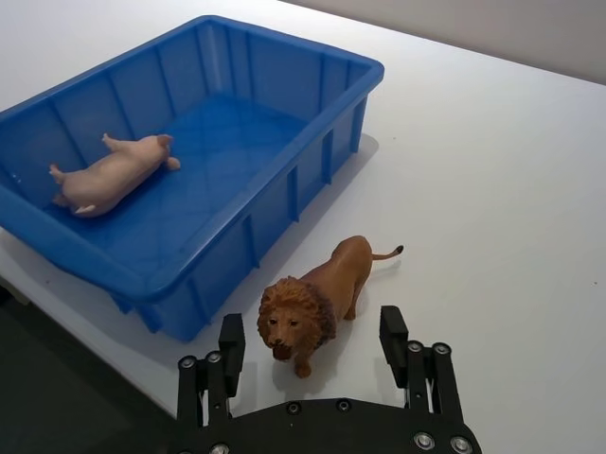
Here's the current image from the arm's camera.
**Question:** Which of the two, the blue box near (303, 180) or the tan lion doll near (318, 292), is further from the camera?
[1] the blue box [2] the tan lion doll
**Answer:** 1

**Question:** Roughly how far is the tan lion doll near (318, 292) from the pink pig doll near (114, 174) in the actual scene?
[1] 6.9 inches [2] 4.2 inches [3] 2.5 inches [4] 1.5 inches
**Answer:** 1

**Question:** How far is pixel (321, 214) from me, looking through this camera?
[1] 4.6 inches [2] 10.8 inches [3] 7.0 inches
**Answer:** 2

